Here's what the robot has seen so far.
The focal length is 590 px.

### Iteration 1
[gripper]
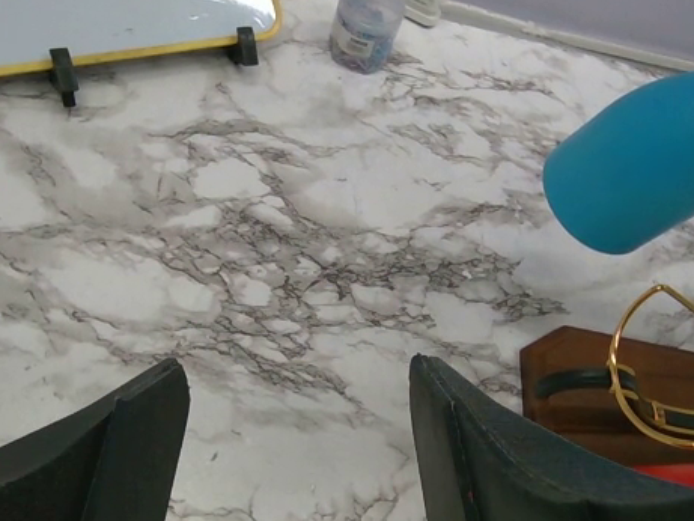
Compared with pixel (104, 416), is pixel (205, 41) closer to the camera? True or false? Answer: False.
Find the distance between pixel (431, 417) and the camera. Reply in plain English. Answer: It's 4.8 in away.
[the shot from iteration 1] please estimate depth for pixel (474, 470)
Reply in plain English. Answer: I'd estimate 3.5 in.
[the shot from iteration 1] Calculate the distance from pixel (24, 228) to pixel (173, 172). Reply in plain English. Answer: Roughly 4.4 in.

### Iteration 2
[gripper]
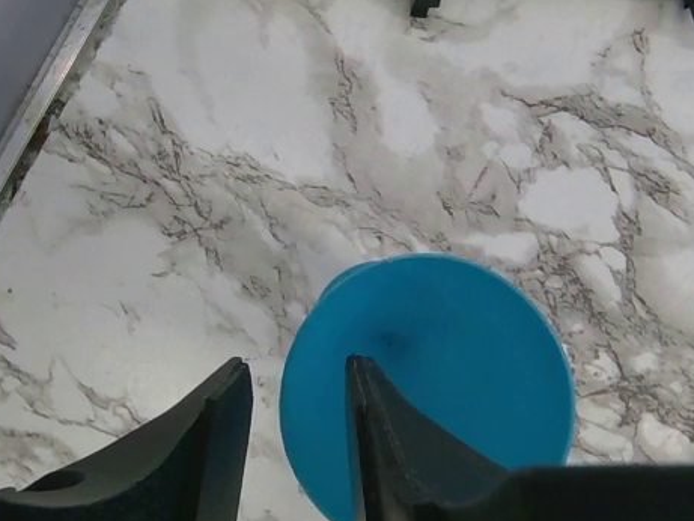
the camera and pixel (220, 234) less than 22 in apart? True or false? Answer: True.
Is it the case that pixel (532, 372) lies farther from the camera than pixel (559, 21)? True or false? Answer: False.
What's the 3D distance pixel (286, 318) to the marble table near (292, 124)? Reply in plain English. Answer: That's roughly 4.1 in.
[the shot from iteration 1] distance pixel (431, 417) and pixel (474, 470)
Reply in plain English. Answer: Around 1.3 in.
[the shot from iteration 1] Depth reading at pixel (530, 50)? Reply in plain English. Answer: It's roughly 25.5 in from the lens.

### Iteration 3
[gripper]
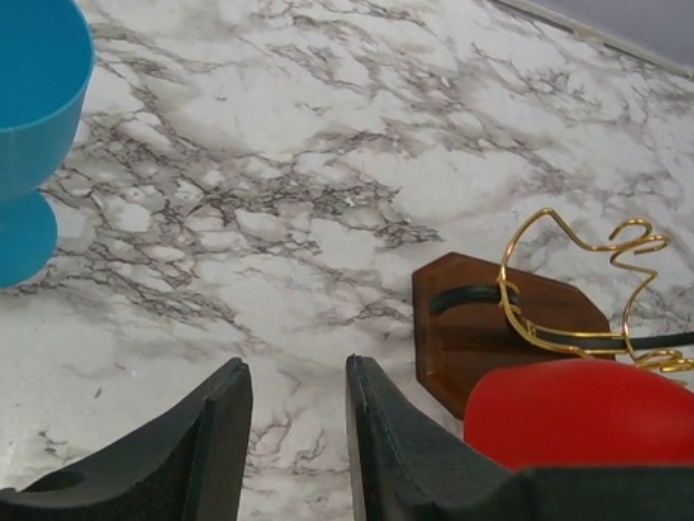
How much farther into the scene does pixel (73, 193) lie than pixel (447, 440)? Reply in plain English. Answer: Something like 11.1 in.
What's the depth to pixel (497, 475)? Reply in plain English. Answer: That's 2.9 in.

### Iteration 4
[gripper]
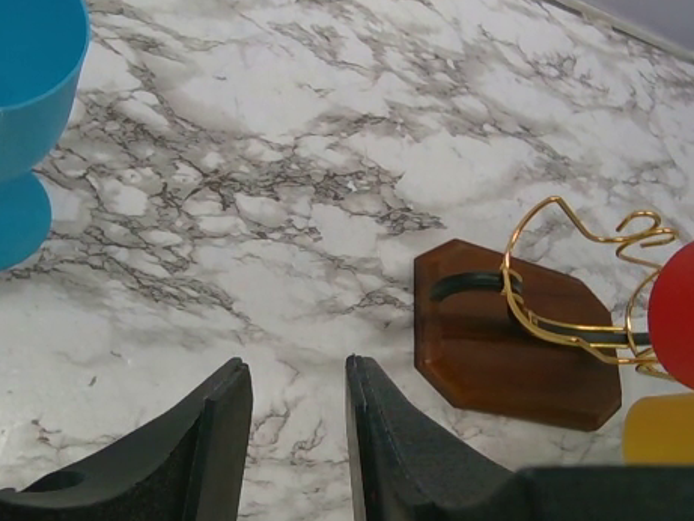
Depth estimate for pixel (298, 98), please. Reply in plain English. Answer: Roughly 18.8 in.
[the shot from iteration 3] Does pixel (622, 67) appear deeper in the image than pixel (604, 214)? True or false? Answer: True.

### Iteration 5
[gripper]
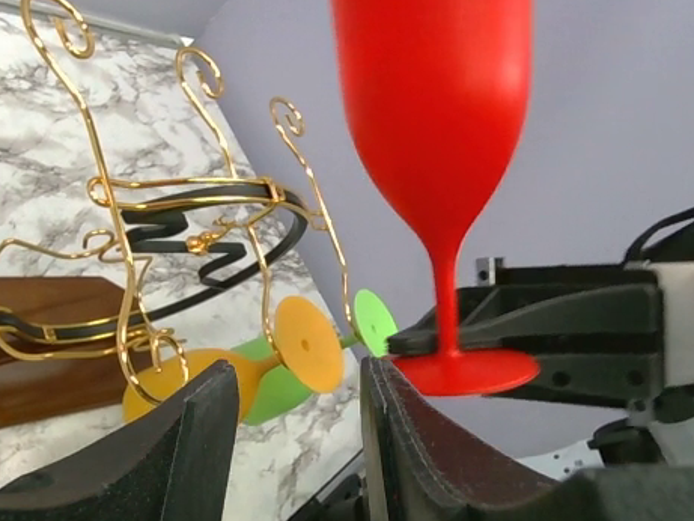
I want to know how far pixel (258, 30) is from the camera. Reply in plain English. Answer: Pixel (258, 30) sits about 39.6 in away.
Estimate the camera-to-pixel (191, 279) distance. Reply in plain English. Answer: It's 29.4 in away.
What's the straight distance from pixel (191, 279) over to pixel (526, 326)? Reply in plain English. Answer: Somewhere around 21.6 in.
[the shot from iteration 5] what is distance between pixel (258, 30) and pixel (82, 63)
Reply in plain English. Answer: About 12.7 in apart.
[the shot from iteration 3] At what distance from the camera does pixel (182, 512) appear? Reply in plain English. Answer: Roughly 3.0 in.

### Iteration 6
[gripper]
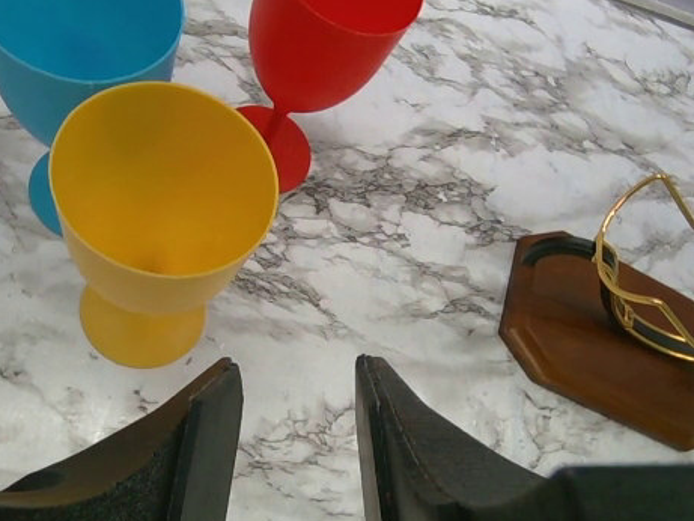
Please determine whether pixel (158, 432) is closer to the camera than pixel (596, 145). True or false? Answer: True.
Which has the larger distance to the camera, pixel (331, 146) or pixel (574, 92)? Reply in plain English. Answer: My answer is pixel (574, 92).
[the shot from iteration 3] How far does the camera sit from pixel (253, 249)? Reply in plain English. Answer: 16.5 in from the camera.
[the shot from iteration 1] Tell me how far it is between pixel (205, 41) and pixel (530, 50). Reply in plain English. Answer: Somewhere around 13.9 in.
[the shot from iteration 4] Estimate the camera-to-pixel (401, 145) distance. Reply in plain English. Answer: Roughly 20.2 in from the viewpoint.
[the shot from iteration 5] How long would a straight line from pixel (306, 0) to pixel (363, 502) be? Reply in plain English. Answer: approx 29.7 in
